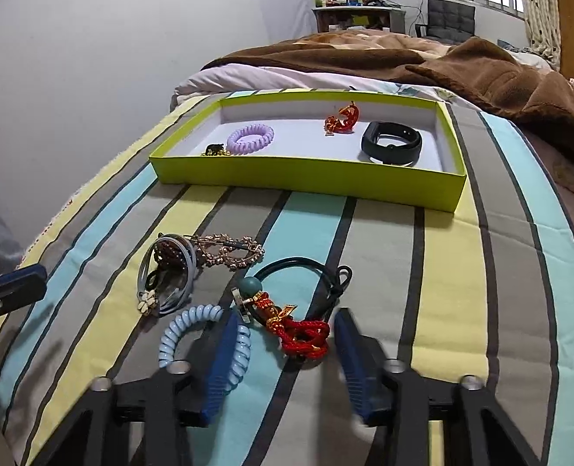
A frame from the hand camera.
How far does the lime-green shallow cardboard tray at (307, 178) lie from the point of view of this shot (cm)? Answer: Around 20cm
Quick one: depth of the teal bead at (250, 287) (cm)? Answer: Around 14cm
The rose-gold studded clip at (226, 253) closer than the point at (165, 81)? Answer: Yes
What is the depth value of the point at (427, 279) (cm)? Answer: Around 14cm
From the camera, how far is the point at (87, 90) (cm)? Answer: Around 85cm
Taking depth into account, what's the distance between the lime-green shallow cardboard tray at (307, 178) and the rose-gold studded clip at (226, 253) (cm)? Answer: Around 8cm
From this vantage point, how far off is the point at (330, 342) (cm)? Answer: Around 12cm
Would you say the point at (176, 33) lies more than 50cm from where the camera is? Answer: Yes
